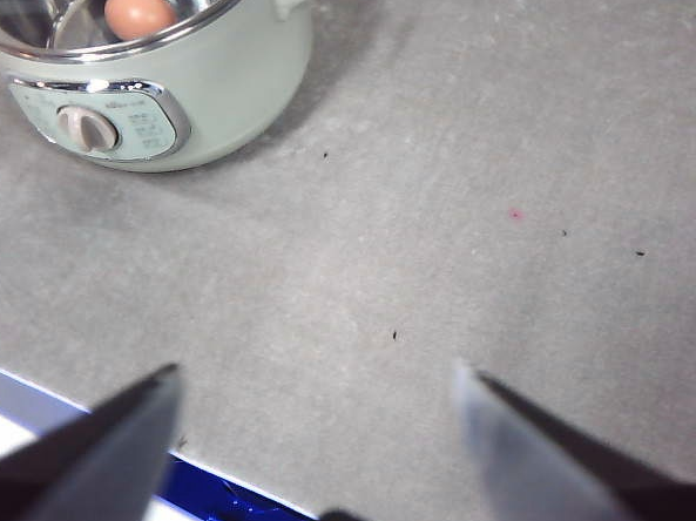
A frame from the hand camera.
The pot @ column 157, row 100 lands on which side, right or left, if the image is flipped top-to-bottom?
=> left
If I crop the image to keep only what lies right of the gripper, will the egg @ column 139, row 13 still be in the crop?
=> no
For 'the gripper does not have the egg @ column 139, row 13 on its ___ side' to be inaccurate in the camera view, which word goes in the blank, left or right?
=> left
